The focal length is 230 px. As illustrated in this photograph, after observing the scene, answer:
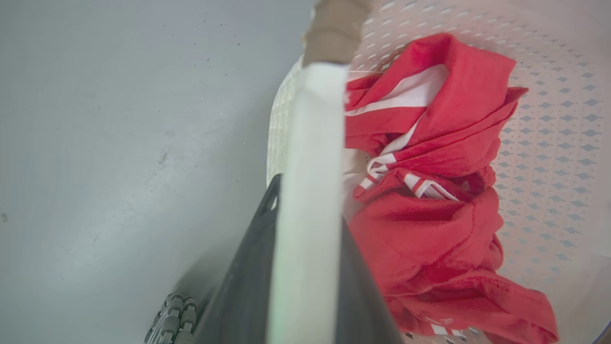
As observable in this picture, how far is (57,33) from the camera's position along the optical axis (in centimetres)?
30.6

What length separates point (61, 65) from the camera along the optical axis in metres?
0.314

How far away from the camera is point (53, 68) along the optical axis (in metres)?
0.312
